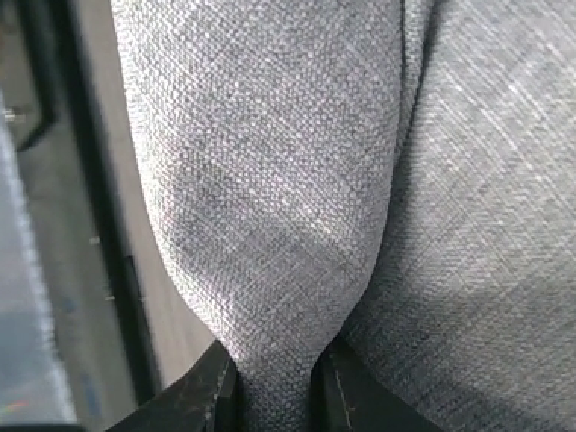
Operator: The spot at pixel (140, 373) closer than the spot at pixel (178, 25)?
Robot: No
Operator: Please determine how far apart the spot at pixel (399, 132) and the spot at pixel (453, 294) are. No need to be exact.
Robot: 34 mm
Operator: What's the length of the vector from the spot at pixel (529, 329) to the spot at pixel (338, 138)? No need to be exact.
Robot: 48 mm
Operator: How far from the spot at pixel (252, 197) is the spot at pixel (140, 373)? No need to be exact.
Robot: 192 mm
Operator: Where along the depth axis is the spot at pixel (252, 197), counting from the camera? No need to be exact.
Robot: 108 mm
